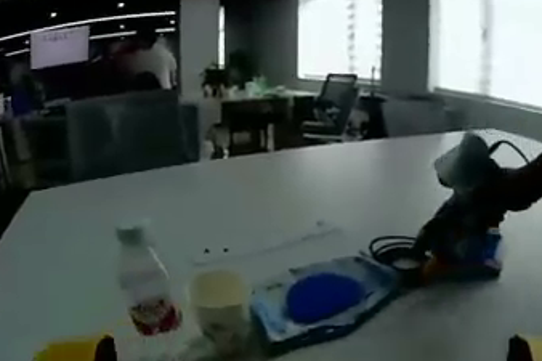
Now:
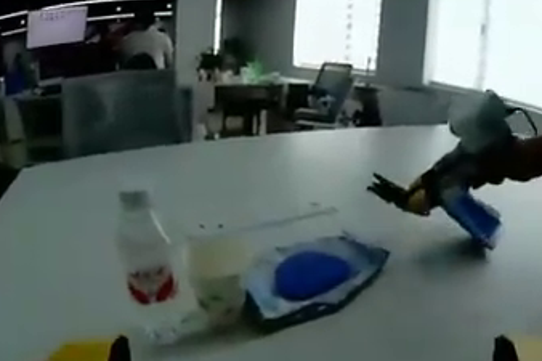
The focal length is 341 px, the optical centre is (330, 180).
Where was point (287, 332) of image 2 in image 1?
[296, 355]
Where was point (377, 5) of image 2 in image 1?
[378, 14]
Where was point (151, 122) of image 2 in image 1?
[156, 143]
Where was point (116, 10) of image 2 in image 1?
[119, 28]
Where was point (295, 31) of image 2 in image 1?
[299, 43]
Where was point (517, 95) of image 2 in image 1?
[522, 98]
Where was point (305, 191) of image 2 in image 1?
[312, 209]
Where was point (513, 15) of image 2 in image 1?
[515, 17]
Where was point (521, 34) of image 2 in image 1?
[524, 36]
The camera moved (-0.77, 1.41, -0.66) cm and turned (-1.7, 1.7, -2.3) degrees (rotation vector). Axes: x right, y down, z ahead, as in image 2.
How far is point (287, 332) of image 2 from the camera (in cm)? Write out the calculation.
Same point in image 1: (296, 355)
Lens distortion: too large to triangulate
Estimated depth: about 35.3 cm
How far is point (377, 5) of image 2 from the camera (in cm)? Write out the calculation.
Same point in image 1: (378, 14)
Lens distortion: too large to triangulate
Estimated depth: about 336.1 cm
